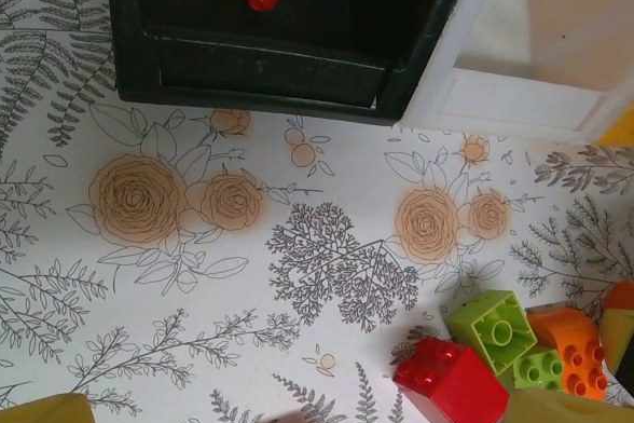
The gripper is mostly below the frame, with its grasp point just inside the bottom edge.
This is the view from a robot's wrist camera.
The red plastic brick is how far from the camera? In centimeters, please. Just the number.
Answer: 19.1
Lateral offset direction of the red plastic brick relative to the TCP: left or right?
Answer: right
